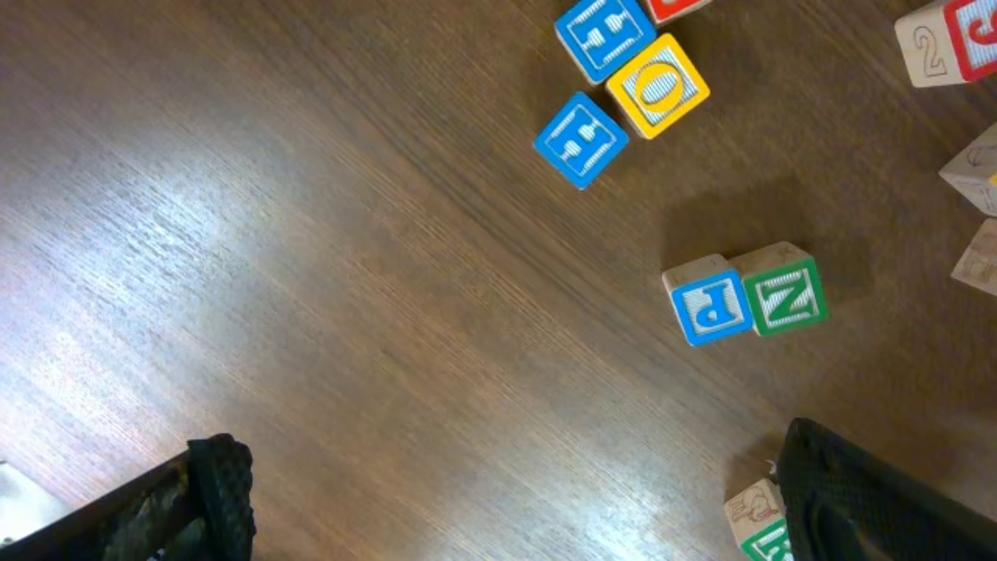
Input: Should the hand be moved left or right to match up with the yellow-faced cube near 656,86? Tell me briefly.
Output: Right for the yellow-faced cube near 656,86.
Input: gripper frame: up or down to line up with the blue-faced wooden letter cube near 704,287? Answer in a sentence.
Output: The gripper should go down.
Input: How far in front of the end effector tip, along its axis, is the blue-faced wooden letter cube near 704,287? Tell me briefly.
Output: About 13.0 cm.
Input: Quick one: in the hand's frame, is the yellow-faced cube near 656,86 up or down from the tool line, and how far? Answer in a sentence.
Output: Shift 5.3 cm up.
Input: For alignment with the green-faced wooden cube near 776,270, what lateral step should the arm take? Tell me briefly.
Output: 12.0 cm to the right, approximately.
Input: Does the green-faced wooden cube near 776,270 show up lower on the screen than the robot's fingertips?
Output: No.
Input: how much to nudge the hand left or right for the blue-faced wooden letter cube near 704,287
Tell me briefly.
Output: Roughly 9.2 cm to the right.
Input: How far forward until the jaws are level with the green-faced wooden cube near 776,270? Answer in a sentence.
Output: That'd be 12.7 cm.
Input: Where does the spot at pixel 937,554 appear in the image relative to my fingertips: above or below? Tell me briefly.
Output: The spot at pixel 937,554 appears below the fingertips in the image.
